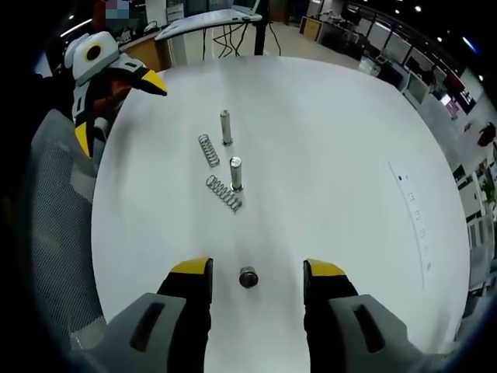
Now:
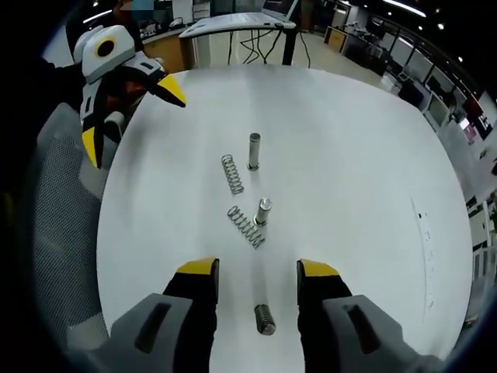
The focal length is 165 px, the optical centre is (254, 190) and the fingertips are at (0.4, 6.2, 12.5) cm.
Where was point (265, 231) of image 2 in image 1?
[243, 196]
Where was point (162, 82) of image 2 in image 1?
[146, 76]
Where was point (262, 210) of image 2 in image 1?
[234, 169]
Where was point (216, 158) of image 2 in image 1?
[194, 140]
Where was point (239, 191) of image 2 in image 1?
[216, 164]
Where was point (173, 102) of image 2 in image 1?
[156, 93]
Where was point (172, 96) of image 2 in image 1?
[155, 88]
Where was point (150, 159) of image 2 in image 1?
[136, 153]
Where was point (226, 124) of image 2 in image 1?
[203, 111]
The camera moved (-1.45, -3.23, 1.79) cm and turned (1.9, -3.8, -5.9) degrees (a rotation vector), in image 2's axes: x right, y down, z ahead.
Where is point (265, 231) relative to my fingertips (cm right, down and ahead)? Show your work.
Same point in image 1: (243, 196)
Lens distortion: small
With the camera's turn undone = (243, 196) rotated by (-1.9, 3.8, 5.9) degrees = (253, 201)
Parallax in y = 201 - 231 = -30 px
Pixels from centre = 201 - 190 = 11 px
Depth = (focal length * move down - pixels from centre * move ahead) / parallax = (165 * (-3.23) - 11 * 1.79) / (-30) = (-532.95 - 19.69) / (-30) = -552.64 / (-30) = 18.4 cm
Right of the camera = (x - centre x) * depth / focal length = (265 - 254) * 18.4 / 165 = 1.2 cm
Down from the camera = (y - centre y) * depth / focal length = (231 - 190) * 18.4 / 165 = 4.6 cm
From the fingertips = (right, down, depth) - fingertips = (1.2, 4.6, 18.4) - (0.4, 6.2, 12.5) = (0.8, -1.6, 5.9) cm
Between the fingers? no
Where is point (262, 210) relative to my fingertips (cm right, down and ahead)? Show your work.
Same point in image 1: (234, 169)
Lens distortion: small
With the camera's turn undone = (234, 169) rotated by (-1.9, 3.8, 5.9) degrees = (247, 173)
Parallax in y = 173 - 210 = -37 px
Pixels from centre = 173 - 190 = -17 px
Depth = (focal length * move down - pixels from centre * move ahead) / parallax = (165 * (-3.23) - (-17) * 1.79) / (-37) = (-532.95 - (-30.43)) / (-37) = -502.52 / (-37) = 13.6 cm
Right of the camera = (x - centre x) * depth / focal length = (262 - 254) * 13.6 / 165 = 0.7 cm
Down from the camera = (y - centre y) * depth / focal length = (210 - 190) * 13.6 / 165 = 1.6 cm
From the fingertips = (right, down, depth) - fingertips = (0.7, 1.6, 13.6) - (0.4, 6.2, 12.5) = (0.3, -4.6, 1.1) cm
Between the fingers? no
